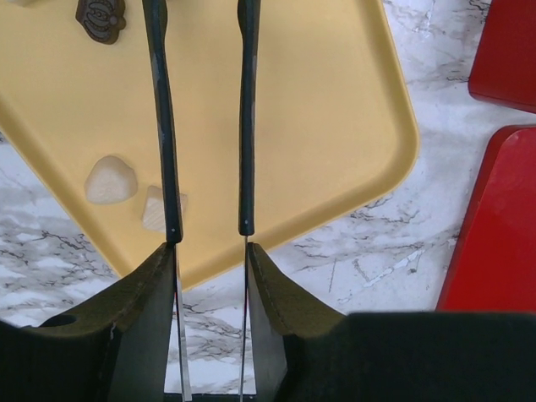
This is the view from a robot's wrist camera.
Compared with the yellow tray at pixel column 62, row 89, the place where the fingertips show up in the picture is lower.
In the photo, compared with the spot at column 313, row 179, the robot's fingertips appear lower.
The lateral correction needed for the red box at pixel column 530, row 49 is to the right.
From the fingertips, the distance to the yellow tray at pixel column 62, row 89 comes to 13.9 cm.
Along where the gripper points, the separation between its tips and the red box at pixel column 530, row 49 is 10.0 cm.
